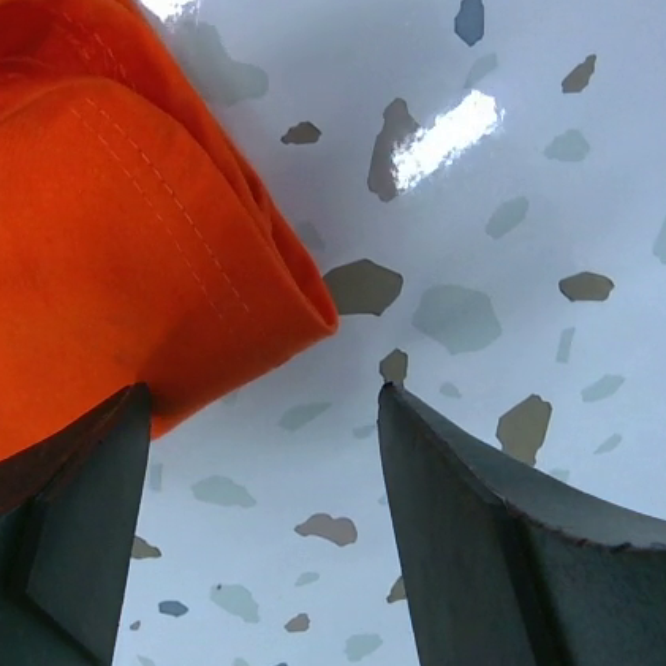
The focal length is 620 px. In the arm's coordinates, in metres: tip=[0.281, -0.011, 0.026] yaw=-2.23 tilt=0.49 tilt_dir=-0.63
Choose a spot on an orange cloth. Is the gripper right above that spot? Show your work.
Orange cloth: at (11, 225)
Spot straight below the gripper: (265, 364)
Offset right in the picture: about -0.059 m
Offset up in the picture: about 0.040 m
Picture right, in the arm's axes = (cos(yaw), sin(yaw)) = (cos(-2.23), sin(-2.23)) = (-0.612, -0.790)
Picture up, in the arm's axes = (-sin(yaw), cos(yaw)) = (0.790, -0.612)
Move = offset right * picture right + offset up * picture up = -0.059 * (-0.612, -0.790) + 0.040 * (0.790, -0.612) = (0.068, 0.022) m
New position = tip + move = (0.281, -0.011) + (0.068, 0.022) = (0.349, 0.011) m
Distance to move = sqrt(0.068^2 + 0.022^2) = 0.071 m
Lined up (within 0.02 m)? 0.071 >= 0.02, so no
